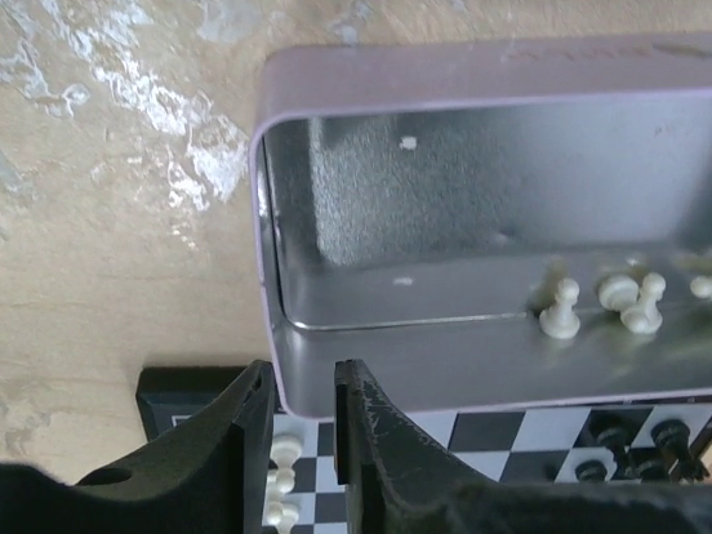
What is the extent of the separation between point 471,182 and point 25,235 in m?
0.161

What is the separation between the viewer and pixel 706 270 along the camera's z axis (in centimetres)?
23.3

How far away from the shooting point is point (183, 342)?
23.3cm

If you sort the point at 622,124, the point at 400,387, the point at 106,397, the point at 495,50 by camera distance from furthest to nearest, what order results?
1. the point at 106,397
2. the point at 400,387
3. the point at 622,124
4. the point at 495,50

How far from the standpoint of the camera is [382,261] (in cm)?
21.6

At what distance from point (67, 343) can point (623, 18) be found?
0.775ft

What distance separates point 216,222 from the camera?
0.199 m

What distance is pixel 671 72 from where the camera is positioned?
0.142 metres

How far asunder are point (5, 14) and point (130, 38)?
1.34 inches

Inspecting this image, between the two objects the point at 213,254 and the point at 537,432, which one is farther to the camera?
the point at 537,432

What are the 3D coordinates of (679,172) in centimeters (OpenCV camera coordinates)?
(11.6, -3.4, 20.2)

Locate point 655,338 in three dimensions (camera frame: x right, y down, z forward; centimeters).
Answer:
(12.1, 2.9, 22.6)

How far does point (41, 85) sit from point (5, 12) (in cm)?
2.1

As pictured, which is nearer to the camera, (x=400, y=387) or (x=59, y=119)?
(x=59, y=119)

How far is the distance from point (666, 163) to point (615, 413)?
0.409 ft

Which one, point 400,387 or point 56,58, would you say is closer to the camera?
point 56,58

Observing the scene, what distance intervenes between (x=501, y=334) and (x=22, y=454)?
0.789ft

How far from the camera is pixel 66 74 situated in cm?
16.4

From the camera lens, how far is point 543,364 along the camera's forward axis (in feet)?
0.714

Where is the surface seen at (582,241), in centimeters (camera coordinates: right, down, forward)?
(8.9, -1.0, 22.0)

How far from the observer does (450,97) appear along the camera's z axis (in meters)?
0.130

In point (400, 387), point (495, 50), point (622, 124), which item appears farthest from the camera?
point (400, 387)

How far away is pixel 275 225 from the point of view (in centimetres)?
20.1
